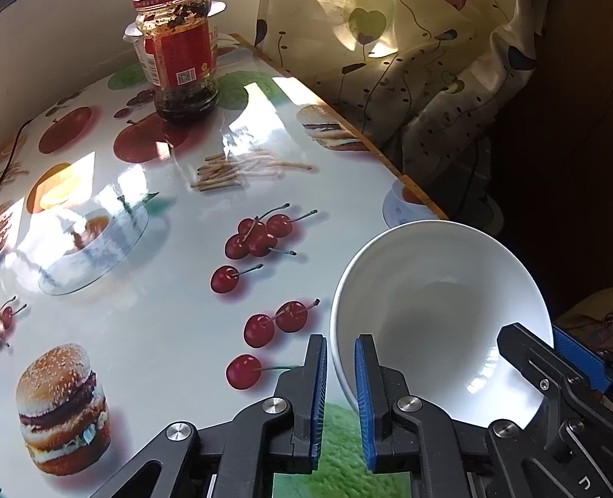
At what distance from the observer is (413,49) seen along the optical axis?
343 mm

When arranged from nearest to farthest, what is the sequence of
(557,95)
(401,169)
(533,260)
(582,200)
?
(401,169) → (557,95) → (582,200) → (533,260)

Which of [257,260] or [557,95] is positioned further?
[557,95]

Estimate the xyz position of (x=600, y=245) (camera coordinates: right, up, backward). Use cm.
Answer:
(75.0, 2.2, -53.1)

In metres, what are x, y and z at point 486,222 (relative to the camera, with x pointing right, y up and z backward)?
(0.422, 0.067, -0.646)

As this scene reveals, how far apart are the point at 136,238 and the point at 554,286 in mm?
990

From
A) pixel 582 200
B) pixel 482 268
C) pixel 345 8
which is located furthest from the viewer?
pixel 582 200

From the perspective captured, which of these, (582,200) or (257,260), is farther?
(582,200)

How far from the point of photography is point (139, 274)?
0.614 feet

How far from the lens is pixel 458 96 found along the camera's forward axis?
35.7 cm

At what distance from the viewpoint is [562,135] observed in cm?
52.9

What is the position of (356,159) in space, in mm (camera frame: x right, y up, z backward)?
(40, 74, -245)

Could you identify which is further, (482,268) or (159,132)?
(159,132)

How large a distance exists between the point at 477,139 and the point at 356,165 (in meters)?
0.505

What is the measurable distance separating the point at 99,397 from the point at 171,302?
8.0cm

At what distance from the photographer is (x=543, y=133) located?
1.877ft

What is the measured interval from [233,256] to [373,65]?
338 mm

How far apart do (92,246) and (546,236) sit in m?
0.952

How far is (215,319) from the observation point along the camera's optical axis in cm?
17.5

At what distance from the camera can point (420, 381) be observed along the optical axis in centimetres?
14.1

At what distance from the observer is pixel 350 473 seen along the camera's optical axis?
0.133m

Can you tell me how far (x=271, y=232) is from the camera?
0.678 feet

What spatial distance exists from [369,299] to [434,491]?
9.7cm
